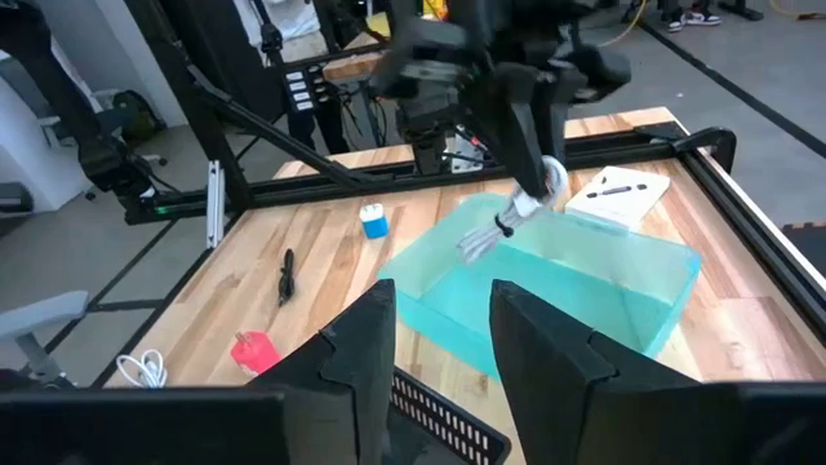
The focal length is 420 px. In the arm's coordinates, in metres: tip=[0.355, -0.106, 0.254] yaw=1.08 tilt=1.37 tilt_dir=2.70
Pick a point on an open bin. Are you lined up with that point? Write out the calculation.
Open bin: pixel (568, 277)
Where the gripper would land if lowered vertically: below the picture
Error right in the picture ≈ 0.109 m
Error up in the picture ≈ 0.286 m
Picture right, in the arm's axes = (cos(yaw), sin(yaw)) = (cos(1.08), sin(1.08)) = (0.471, 0.882)
Picture up, in the arm's axes = (-sin(yaw), cos(yaw)) = (-0.882, 0.471)
Move = error right * picture right + error up * picture up = 0.109 * (0.471, 0.882) + 0.286 * (-0.882, 0.471) = (-0.201, 0.231) m
Goal = tip + move = (0.355, -0.106) + (-0.201, 0.231) = (0.154, 0.125) m
Length of the move = sqrt((-0.201)^2 + 0.231^2) = 0.306 m
Lined up (within 0.02 m)? 0.306 >= 0.02, so no
